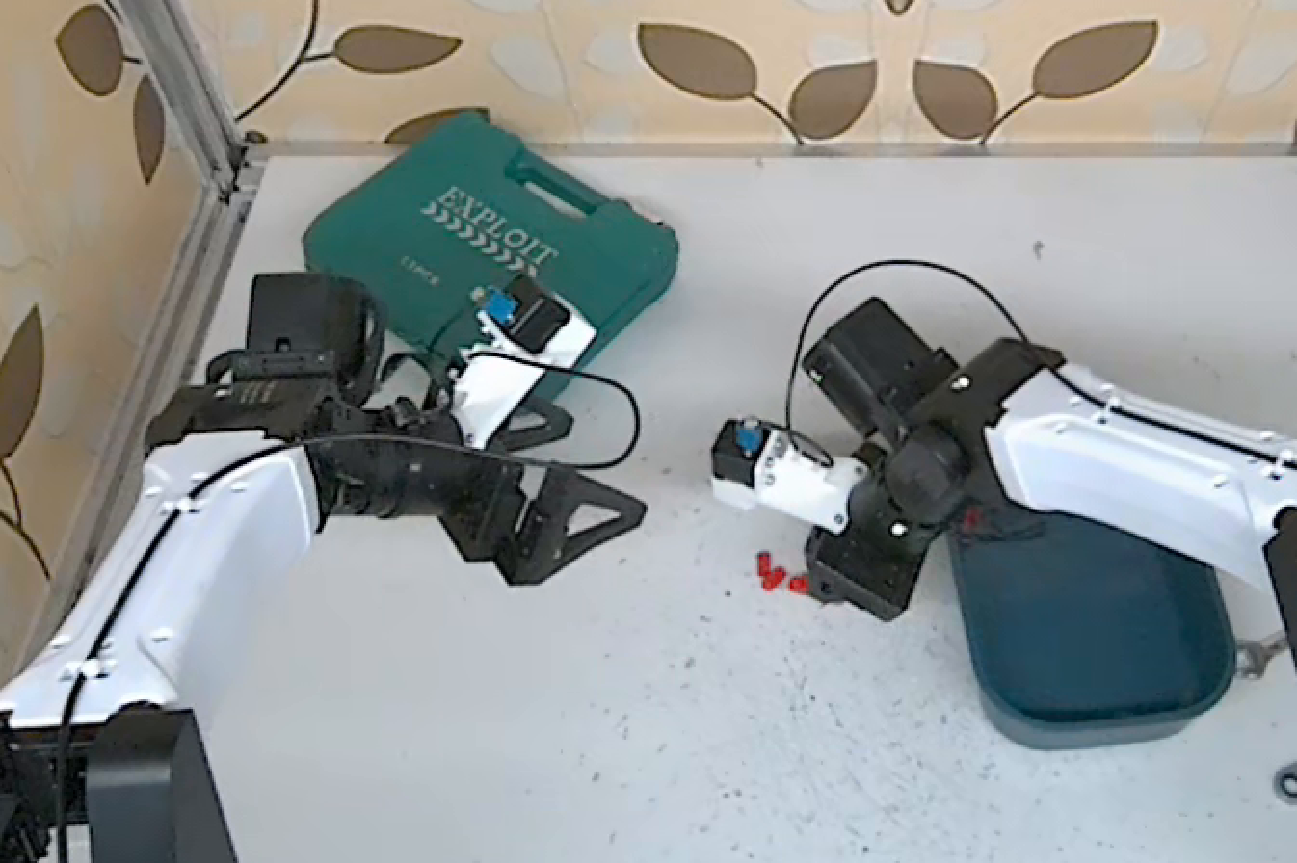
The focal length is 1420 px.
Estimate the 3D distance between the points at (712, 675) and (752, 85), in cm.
51.3
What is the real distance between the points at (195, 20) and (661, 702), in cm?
68.6
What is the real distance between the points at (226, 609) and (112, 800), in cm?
11.2
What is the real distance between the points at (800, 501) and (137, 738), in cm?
45.2
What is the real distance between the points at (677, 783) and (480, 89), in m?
0.610
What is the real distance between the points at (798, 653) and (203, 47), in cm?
71.8
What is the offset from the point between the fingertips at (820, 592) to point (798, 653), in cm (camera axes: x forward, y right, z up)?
-0.6, -1.4, -4.0
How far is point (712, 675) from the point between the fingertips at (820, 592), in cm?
8.9
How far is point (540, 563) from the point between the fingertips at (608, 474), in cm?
10.2
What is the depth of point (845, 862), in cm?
85.8
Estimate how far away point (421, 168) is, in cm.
115.6
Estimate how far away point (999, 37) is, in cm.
117.1
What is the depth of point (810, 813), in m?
0.877
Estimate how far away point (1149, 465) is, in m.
0.637
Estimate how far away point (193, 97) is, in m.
1.204
